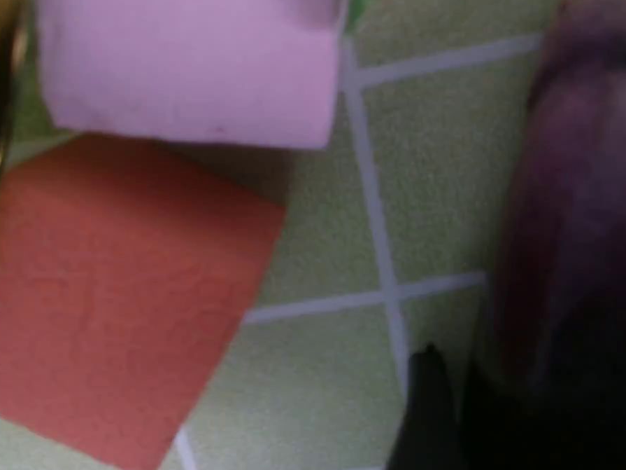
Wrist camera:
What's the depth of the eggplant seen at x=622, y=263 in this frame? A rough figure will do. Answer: It's about 9 cm away.
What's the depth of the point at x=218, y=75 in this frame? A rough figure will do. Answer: It's about 8 cm away.
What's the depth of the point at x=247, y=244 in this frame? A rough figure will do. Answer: It's about 9 cm away.
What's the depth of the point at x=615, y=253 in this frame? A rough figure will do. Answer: It's about 9 cm away.
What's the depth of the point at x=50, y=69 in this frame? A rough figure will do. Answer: It's about 8 cm away.
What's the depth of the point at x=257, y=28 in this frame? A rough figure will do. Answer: It's about 8 cm away.
